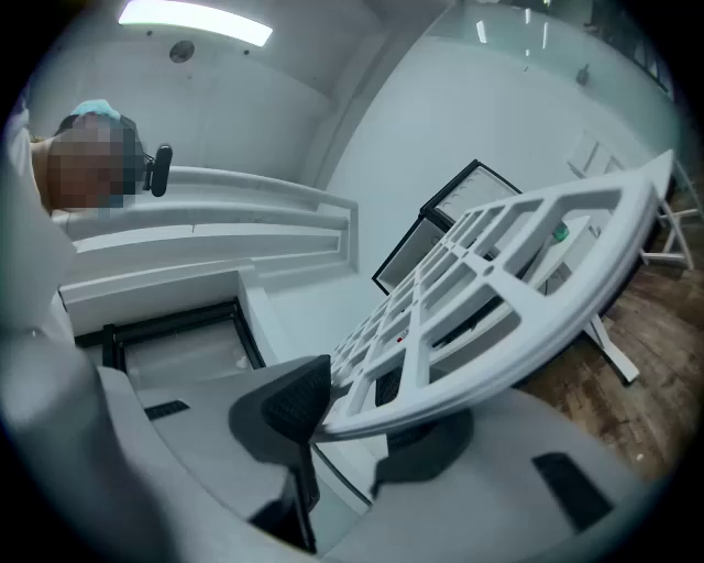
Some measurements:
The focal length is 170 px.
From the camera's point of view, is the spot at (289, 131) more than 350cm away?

no

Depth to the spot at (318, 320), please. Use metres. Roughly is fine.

~1.03m

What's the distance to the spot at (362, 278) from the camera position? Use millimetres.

~1569mm

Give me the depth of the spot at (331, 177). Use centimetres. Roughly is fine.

~166cm

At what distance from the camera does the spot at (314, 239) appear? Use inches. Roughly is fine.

~58in

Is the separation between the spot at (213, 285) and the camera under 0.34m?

no

